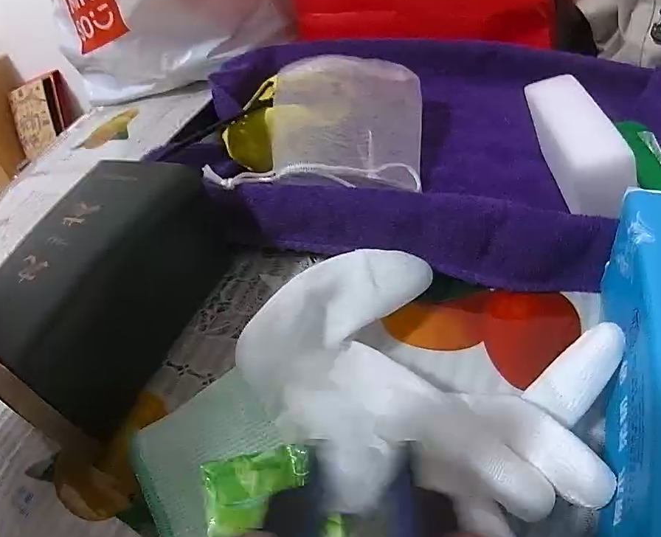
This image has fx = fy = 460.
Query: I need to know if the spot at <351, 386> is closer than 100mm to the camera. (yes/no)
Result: No.
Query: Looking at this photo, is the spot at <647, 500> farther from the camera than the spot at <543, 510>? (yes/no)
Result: No.
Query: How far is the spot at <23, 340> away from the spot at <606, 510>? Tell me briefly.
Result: Best guess: 201mm.
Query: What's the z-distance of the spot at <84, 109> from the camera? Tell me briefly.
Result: It's 727mm away.
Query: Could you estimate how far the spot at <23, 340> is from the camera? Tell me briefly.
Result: Around 133mm.
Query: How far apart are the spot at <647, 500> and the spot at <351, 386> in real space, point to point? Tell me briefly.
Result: About 103mm.
